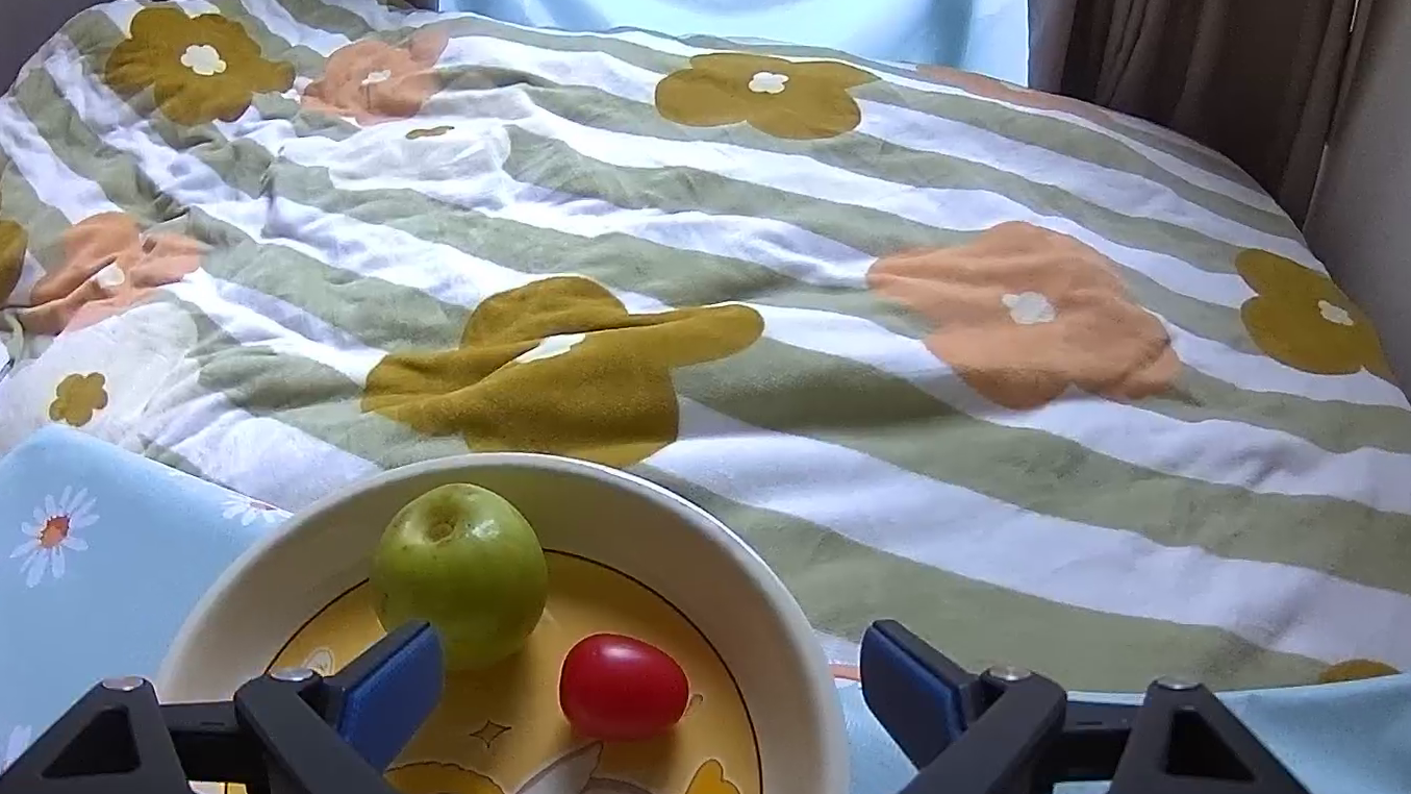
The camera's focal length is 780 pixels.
<question>I'm about to grab the small red tomato at (623, 686). How wide is it?
[1] 0.9cm
[2] 1.8cm
[3] 0.5cm
[4] 3.6cm</question>
<answer>4</answer>
<question>How far back from the lens is the cream bowl at (772, 600)?
[1] 32.7cm
[2] 20.8cm</question>
<answer>2</answer>
<question>Figure out whether the light blue daisy-print cloth at (43, 559) or the green apple at (461, 574) is nearer the camera.
[1] the green apple
[2] the light blue daisy-print cloth</question>
<answer>1</answer>
